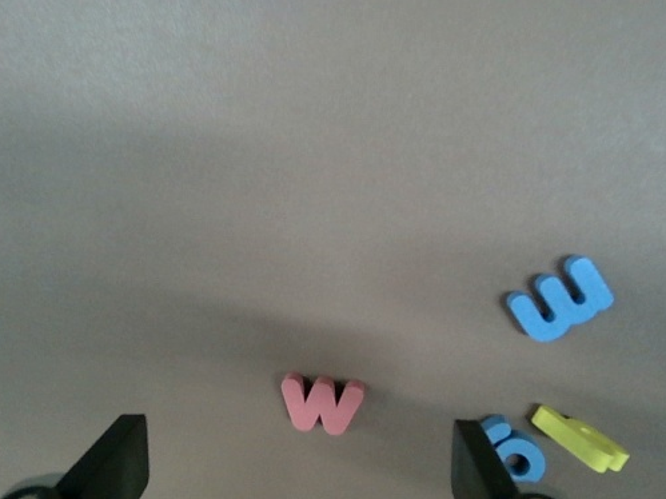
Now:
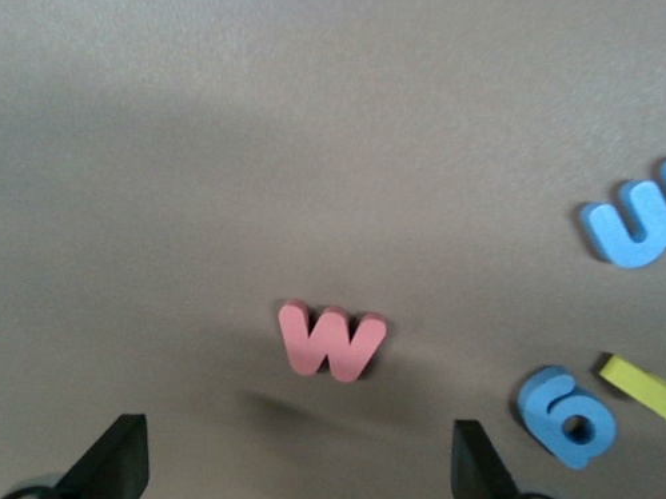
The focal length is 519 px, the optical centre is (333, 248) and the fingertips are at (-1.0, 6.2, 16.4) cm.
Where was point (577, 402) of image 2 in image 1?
[514, 443]
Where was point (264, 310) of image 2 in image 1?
[270, 380]
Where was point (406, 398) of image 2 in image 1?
[383, 445]
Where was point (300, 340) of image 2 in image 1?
[299, 405]
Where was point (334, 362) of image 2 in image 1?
[325, 420]
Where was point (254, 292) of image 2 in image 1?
[261, 367]
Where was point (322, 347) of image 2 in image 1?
[316, 409]
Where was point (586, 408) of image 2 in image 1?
[521, 448]
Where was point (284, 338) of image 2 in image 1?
[286, 403]
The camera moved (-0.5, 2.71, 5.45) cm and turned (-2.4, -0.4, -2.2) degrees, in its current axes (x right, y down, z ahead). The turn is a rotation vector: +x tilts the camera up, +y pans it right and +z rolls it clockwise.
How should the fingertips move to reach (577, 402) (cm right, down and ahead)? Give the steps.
Same point in image 1: (514, 443)
Lens distortion: small
With the camera's turn undone = (514, 443) rotated by (2.4, 0.4, 2.2) degrees = (508, 426)
Shift in x = 508 − 577 = -69 px
Pixels from centre = 508 − 333 = 175 px
Depth = (focal length × move right − pixels from centre × move ahead) ÷ shift = (519 × (-0.5) − 175 × 5.45) ÷ (-69) = (-259.5 − 953.75) ÷ (-69) = -1213.25 ÷ (-69) = 17.6 cm
Right of the camera = (x − centre x) × depth ÷ focal length = (577 − 333) × 17.6 ÷ 519 = 8.3 cm
Down from the camera = (y − centre y) × depth ÷ focal length = (402 − 248) × 17.6 ÷ 519 = 5.2 cm
Offset = (right, down, depth) − fingertips = (8.3, 5.2, 17.6) − (-1.0, 6.2, 16.4) = (9.3, -1.0, 1.2) cm
Between the fingers? no
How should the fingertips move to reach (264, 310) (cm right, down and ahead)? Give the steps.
Same point in image 1: (270, 380)
Lens distortion: small
With the camera's turn undone = (270, 380) rotated by (2.4, 0.4, 2.2) degrees = (270, 355)
Shift in y = 355 − 310 = 45 px
Pixels from centre = 355 − 248 = 107 px
Depth = (focal length × move down − pixels from centre × move ahead) ÷ shift = (519 × 2.71 − 107 × 5.45) ÷ 45 = (1406.49 − 583.15) ÷ 45 = 823.34 ÷ 45 = 18.3 cm
Right of the camera = (x − centre x) × depth ÷ focal length = (264 − 333) × 18.3 ÷ 519 = -2.4 cm
Down from the camera = (y − centre y) × depth ÷ focal length = (310 − 248) × 18.3 ÷ 519 = 2.2 cm
Offset = (right, down, depth) − fingertips = (-2.4, 2.2, 18.3) − (-1.0, 6.2, 16.4) = (-1.4, -4.0, 1.9) cm
Between the fingers? no
